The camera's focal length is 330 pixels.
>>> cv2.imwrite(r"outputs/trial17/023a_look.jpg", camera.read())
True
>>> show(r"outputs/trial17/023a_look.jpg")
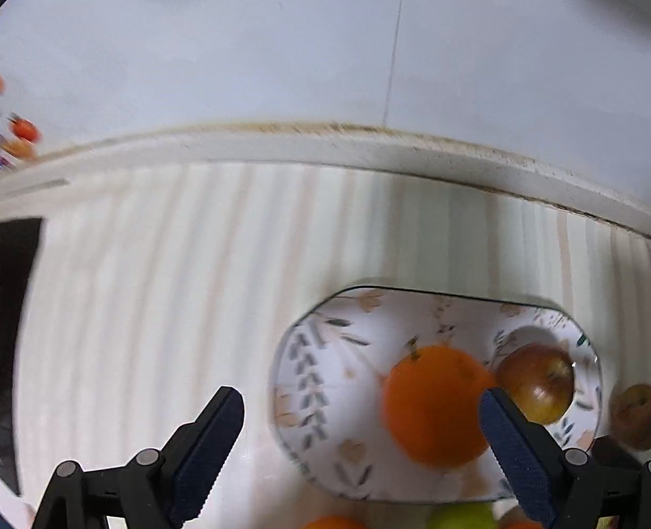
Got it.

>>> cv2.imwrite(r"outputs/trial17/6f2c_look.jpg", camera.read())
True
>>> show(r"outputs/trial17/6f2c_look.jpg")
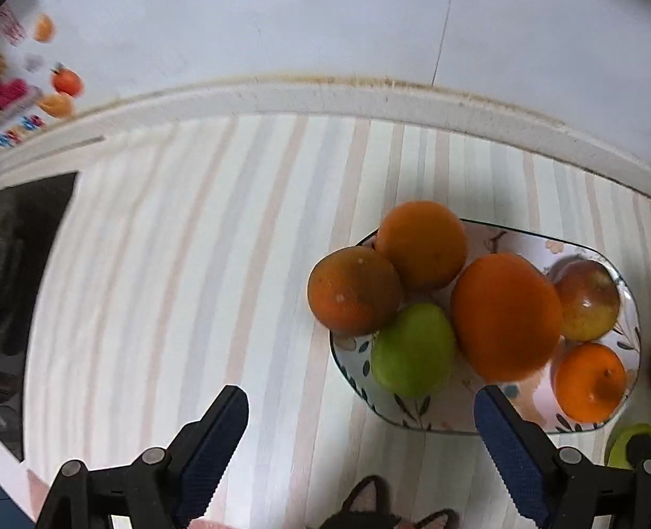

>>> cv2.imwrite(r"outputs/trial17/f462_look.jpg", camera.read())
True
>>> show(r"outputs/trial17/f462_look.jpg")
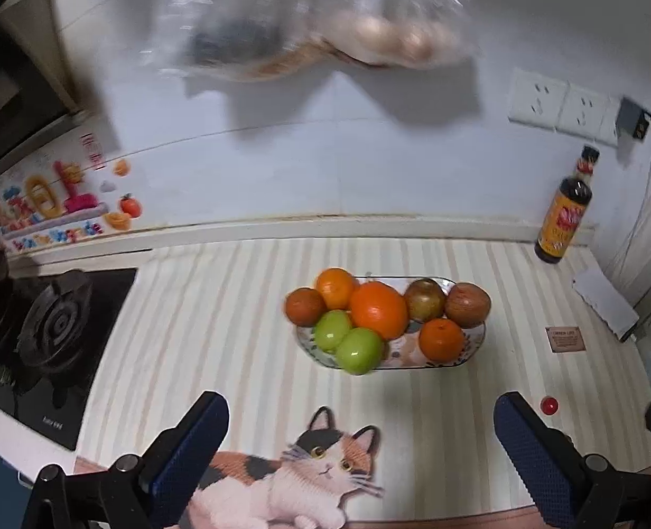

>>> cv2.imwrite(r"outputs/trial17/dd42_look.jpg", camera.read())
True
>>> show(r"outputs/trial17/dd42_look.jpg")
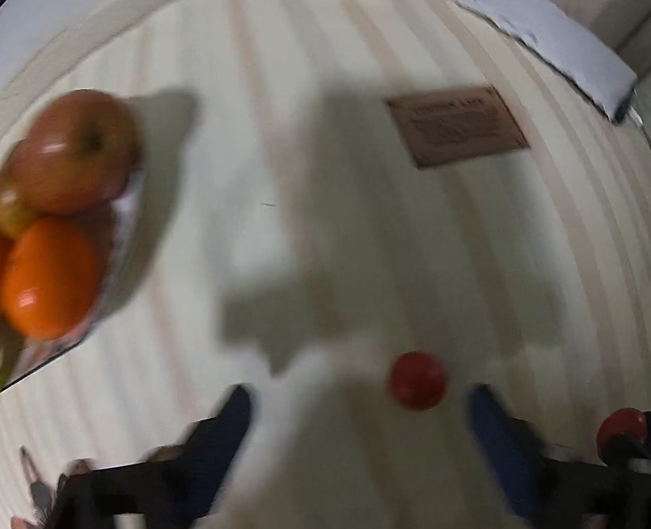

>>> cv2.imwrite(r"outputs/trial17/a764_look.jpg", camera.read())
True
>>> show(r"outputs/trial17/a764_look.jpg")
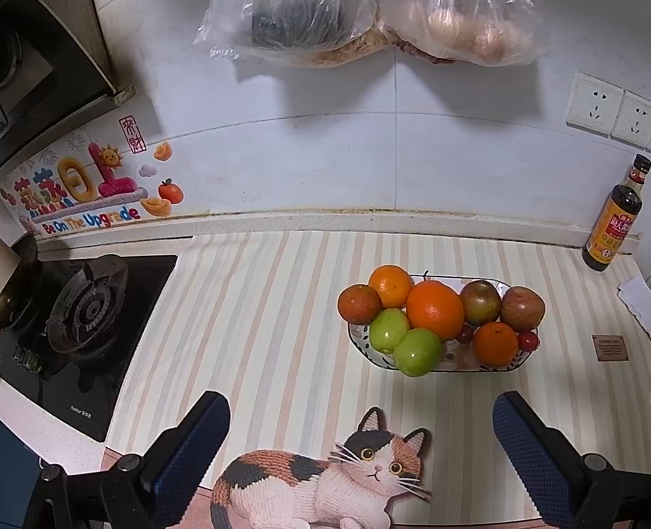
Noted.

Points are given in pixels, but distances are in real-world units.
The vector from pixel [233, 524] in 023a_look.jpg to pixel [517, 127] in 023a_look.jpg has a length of 16.1 in.
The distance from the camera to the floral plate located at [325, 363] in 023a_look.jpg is 9.1 in.
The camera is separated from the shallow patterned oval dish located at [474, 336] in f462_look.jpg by 16.3 in.
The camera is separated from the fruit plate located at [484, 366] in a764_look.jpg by 14.3 in.
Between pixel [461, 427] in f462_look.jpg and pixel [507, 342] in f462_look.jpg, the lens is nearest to pixel [461, 427] in f462_look.jpg.
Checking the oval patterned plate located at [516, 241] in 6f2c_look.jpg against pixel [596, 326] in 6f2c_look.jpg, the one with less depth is pixel [596, 326] in 6f2c_look.jpg.
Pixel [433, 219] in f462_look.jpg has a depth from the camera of 22.0 in.
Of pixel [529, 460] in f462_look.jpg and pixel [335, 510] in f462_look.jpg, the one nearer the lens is pixel [529, 460] in f462_look.jpg.
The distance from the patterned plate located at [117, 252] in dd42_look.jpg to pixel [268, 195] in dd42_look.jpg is 3.0 in.
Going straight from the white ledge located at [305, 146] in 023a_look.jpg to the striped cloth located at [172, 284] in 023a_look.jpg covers 6.8 in.
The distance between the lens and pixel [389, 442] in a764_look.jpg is 13.4 in.
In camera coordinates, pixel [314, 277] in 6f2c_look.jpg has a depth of 7.1 in.
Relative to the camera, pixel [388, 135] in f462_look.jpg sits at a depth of 18.0 in.
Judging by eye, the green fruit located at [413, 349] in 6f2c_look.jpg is 6.8 in from the camera.
